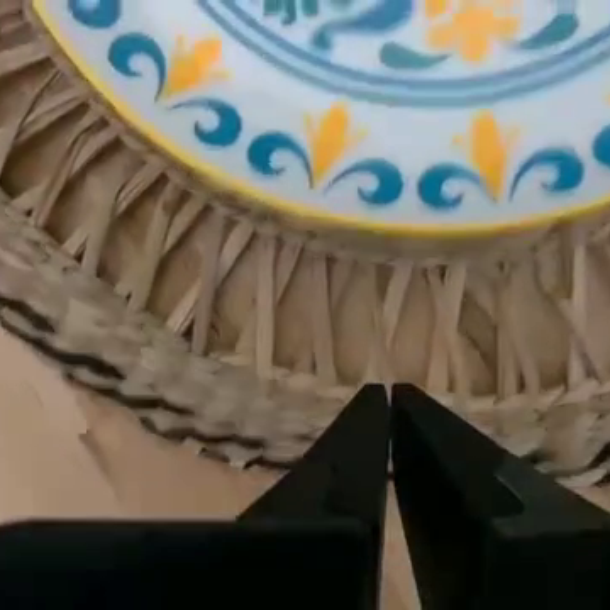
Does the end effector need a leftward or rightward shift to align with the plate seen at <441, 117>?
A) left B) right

B

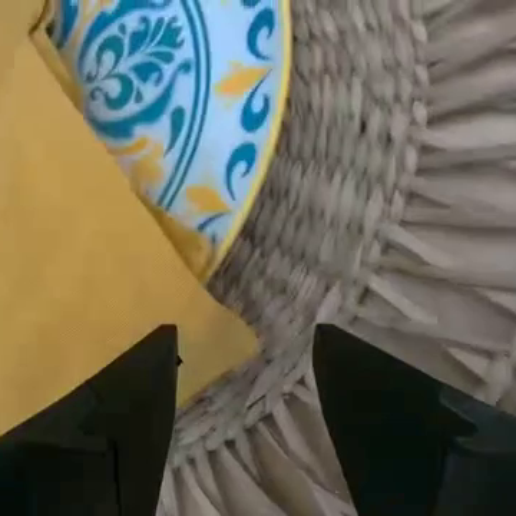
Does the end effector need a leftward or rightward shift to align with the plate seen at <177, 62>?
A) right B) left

B

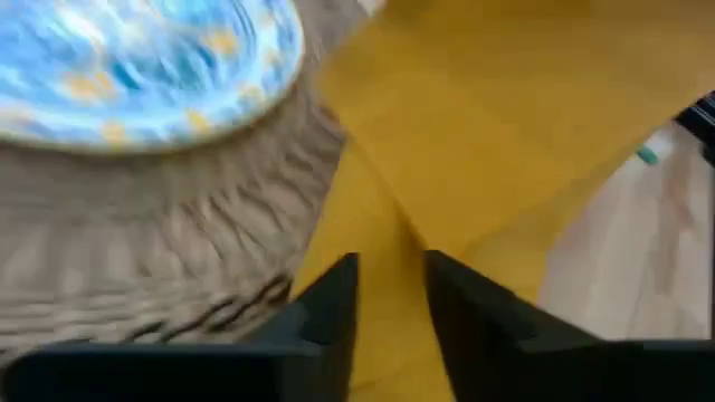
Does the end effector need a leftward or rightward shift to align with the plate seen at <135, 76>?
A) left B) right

A

